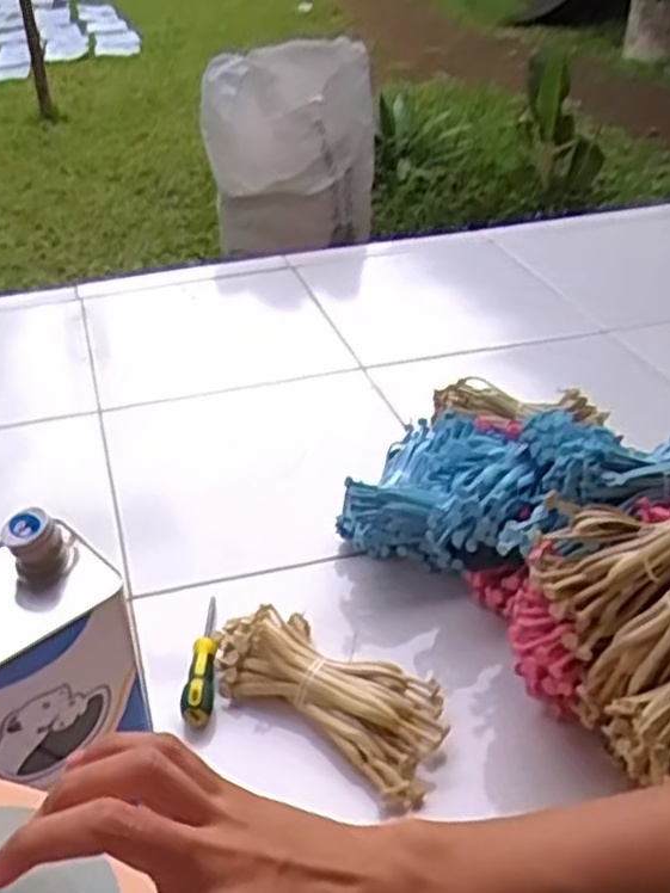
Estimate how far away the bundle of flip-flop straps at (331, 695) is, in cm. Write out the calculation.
Opposite edges: (225, 622), (432, 759)
Actual span ≈ 22.7 cm
Apparent span = sqrt((432 - 225)^2 + (759 - 622)^2) = 248 px
Focal length ≈ 870 px
Distance from the camera = focal length * actual span / apparent span = 870 * 22.7 / 248 = 79.6 cm
